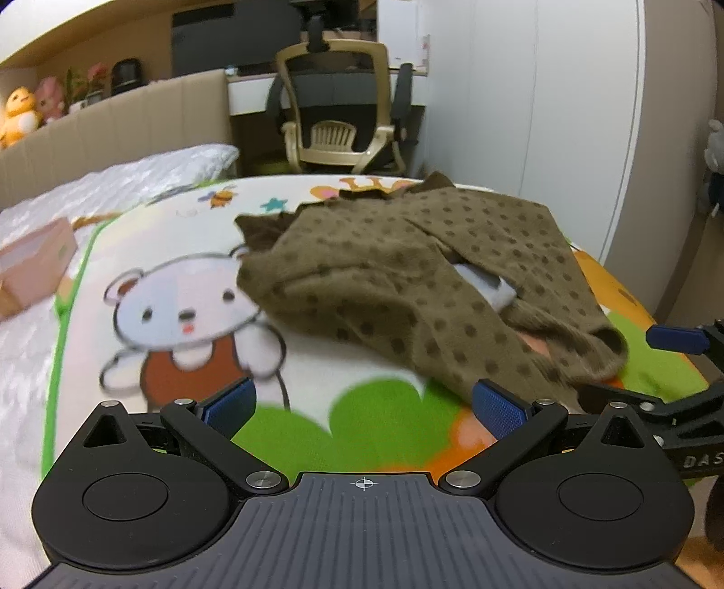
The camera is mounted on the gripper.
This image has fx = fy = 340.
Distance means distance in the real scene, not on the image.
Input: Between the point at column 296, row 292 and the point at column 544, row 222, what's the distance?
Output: roughly 0.297 meters
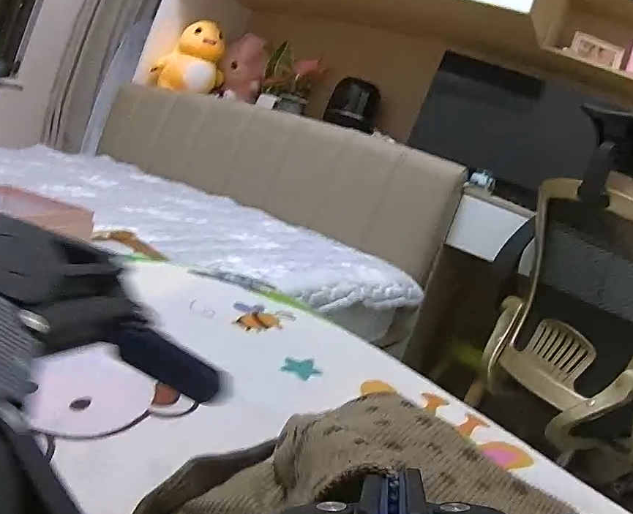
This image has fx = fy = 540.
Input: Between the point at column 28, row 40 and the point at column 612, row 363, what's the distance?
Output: roughly 2.799 meters
